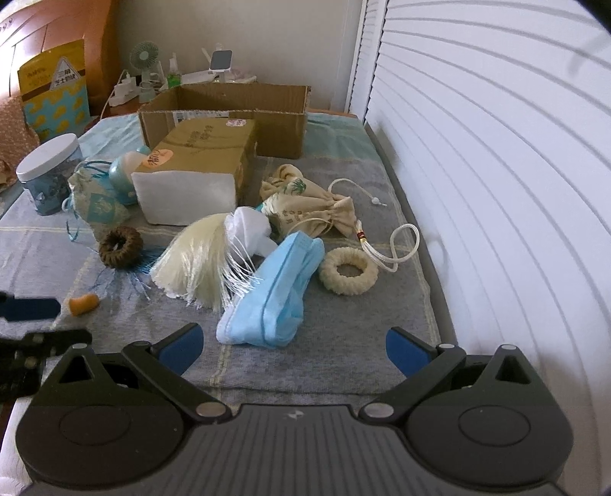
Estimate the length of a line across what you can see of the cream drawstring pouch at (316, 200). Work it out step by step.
Physical size ~ 7.5 cm
Opposite edges: (262, 202), (351, 199)
Apparent size = sqrt((351 - 262)**2 + (202 - 199)**2) = 89 px
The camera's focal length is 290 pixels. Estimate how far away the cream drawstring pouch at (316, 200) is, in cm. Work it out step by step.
Distance = focal length * physical size / apparent size = 290 * 7.5 / 89 = 24.4 cm
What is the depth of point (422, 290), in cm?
22.2
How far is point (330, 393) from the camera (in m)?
0.16
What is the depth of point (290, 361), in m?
0.17
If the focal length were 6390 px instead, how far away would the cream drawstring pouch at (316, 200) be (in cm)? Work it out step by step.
Distance = focal length * physical size / apparent size = 6390 * 7.5 / 89 = 538.5 cm
